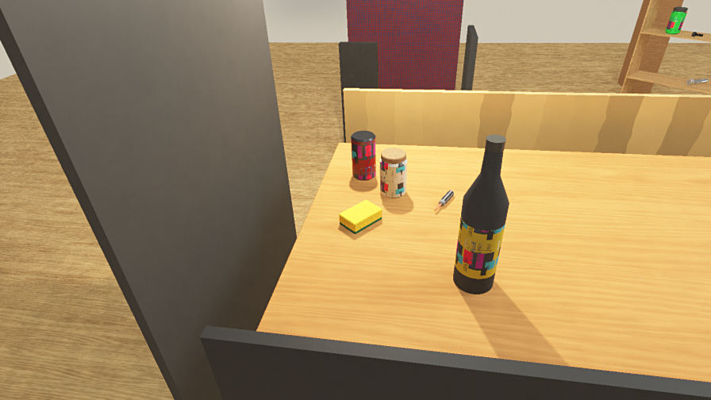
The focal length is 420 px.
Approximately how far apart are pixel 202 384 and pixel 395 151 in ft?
2.305

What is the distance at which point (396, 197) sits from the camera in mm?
1053

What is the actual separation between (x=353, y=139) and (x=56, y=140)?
66.8 centimetres

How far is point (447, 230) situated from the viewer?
94.4cm

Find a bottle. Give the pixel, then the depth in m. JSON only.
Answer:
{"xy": [482, 223], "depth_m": 0.691}

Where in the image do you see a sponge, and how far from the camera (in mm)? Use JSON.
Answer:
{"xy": [360, 217], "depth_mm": 948}

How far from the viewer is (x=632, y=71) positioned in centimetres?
235.3

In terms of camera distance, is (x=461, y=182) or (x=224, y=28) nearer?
(x=224, y=28)

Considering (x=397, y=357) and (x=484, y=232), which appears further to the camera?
(x=484, y=232)

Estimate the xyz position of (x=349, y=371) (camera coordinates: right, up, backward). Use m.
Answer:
(-0.008, -0.223, -0.545)

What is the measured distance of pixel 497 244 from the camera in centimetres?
72.2

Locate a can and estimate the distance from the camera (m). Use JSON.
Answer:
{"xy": [363, 155], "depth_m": 1.092}

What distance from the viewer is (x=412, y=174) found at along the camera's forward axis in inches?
45.65

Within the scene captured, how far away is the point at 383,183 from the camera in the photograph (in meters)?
1.044

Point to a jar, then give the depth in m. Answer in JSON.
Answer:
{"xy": [393, 172], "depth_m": 1.013}

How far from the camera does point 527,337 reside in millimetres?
697

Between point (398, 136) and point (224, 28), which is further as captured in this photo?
point (398, 136)

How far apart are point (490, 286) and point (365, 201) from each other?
0.353 metres

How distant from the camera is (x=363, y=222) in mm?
944

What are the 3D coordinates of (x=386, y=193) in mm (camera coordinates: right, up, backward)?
(77, 17, -1054)

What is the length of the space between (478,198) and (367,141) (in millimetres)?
451
